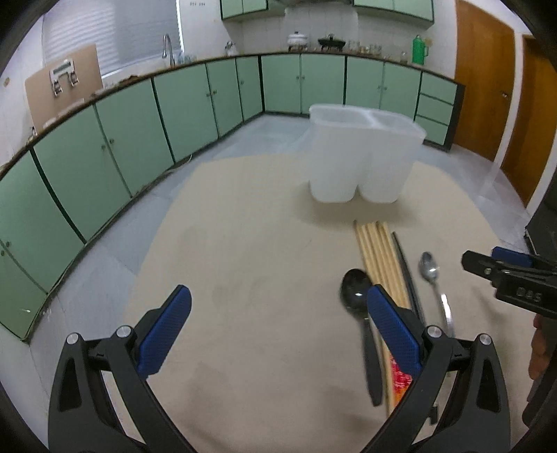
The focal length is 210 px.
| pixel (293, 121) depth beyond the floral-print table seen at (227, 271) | No floral-print table visible |
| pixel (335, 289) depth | 0.203m |
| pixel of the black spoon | (356, 289) |
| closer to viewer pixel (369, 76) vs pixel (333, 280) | Pixel (333, 280) |
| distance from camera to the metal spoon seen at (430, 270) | 0.200m |
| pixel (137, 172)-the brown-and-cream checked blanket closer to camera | Not found |
